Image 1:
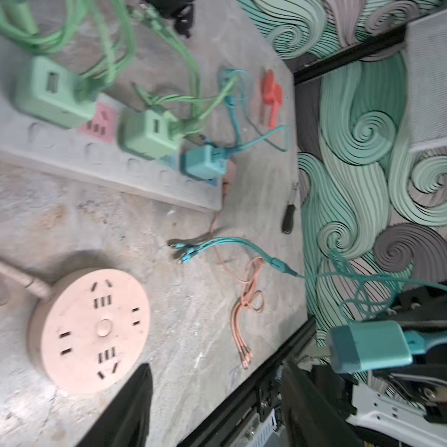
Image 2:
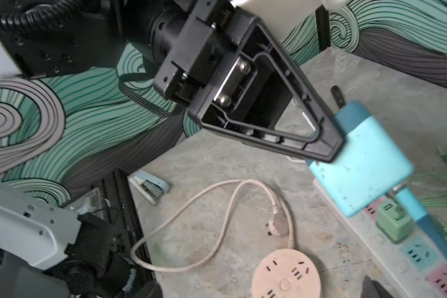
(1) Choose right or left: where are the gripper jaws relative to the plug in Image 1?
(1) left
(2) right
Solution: (2) right
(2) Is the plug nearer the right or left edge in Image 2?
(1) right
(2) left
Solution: (1) right
